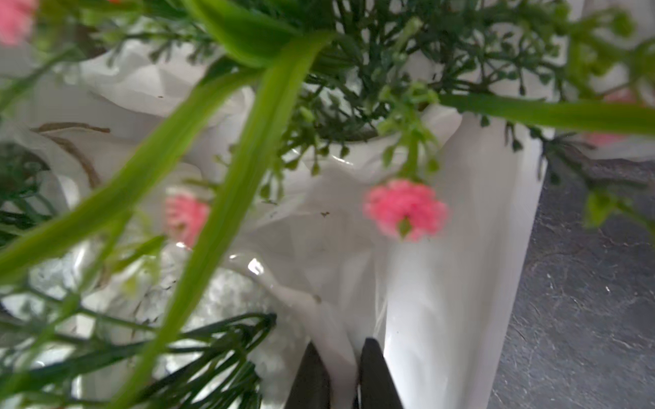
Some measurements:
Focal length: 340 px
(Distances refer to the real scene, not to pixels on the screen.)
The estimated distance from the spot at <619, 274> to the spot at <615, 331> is 2.5 cm.
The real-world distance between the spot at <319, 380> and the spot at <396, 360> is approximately 7.8 cm.
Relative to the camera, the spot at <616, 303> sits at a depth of 16.0 cm.
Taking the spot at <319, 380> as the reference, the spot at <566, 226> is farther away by 8.3 cm.
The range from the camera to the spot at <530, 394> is 17.0 cm.
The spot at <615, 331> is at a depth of 16.1 cm.
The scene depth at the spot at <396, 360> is 14.8 cm.
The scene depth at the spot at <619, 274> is 15.9 cm.
